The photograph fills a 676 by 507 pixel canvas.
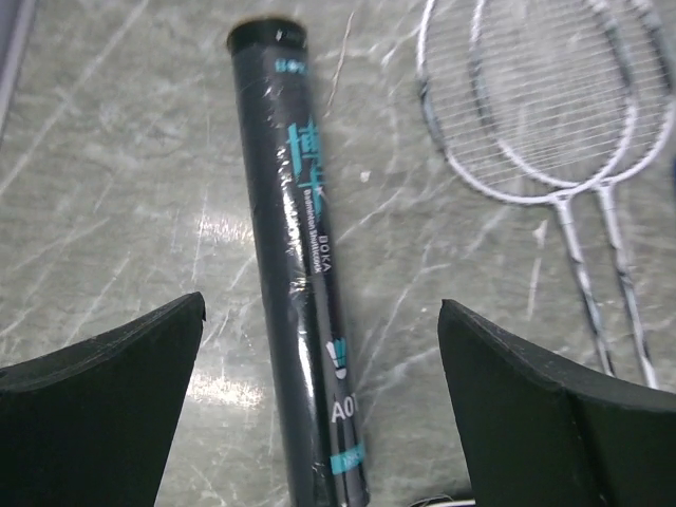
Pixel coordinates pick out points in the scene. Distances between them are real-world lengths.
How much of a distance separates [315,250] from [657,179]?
353 millimetres

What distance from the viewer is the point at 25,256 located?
0.36m

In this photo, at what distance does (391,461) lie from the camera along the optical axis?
0.37 meters

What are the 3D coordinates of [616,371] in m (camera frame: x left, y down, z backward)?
(-0.268, 0.110, -0.392)

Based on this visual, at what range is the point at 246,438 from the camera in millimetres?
366

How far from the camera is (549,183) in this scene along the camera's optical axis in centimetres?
39.5

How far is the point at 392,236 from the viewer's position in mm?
384

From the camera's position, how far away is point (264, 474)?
0.37 metres

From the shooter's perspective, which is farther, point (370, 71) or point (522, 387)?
point (370, 71)

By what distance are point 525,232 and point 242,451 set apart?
0.33 meters

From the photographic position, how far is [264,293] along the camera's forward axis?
0.33 metres

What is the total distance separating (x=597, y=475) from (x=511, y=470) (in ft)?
0.09

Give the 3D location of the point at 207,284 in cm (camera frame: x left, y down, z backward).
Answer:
(11.6, 2.6, -37.1)

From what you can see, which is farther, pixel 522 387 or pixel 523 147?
pixel 523 147

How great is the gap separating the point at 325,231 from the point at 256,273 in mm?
89

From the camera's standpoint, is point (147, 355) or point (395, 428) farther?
point (395, 428)

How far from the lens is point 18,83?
368 mm

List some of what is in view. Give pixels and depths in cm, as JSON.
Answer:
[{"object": "grey marbled table", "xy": [106, 158], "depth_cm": 37.0}, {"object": "dark shuttlecock tube", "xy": [301, 264], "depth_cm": 31.3}]
